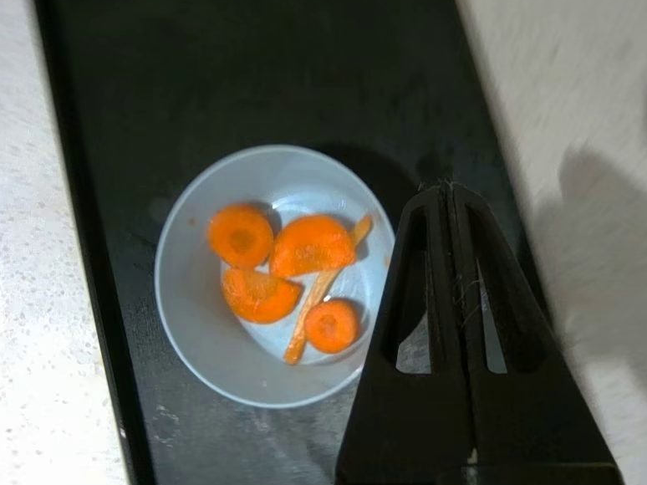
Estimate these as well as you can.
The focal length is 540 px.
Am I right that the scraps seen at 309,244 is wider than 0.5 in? Yes.
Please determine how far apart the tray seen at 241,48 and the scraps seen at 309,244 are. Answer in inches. Roughly 5.0 in.
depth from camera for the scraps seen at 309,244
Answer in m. About 0.282 m from the camera.
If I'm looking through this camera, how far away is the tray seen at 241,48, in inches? Estimated at 12.5 in.
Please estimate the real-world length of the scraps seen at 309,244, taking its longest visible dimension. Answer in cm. I'd put the scraps seen at 309,244 at 4.3 cm.
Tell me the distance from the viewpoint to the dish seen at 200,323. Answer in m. 0.270 m or so.
